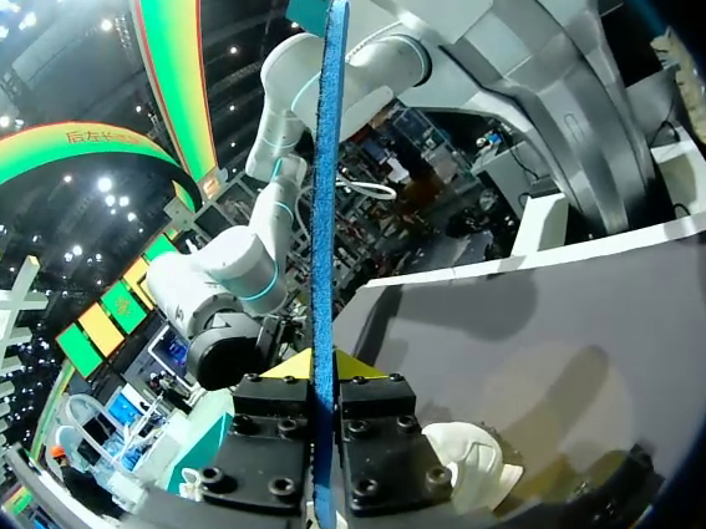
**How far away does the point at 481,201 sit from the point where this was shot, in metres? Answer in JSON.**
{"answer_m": 2.07}

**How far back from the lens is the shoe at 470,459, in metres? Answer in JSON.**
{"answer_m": 0.16}

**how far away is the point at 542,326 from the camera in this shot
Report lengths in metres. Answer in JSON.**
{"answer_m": 0.29}

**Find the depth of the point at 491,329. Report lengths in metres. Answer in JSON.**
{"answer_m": 0.37}

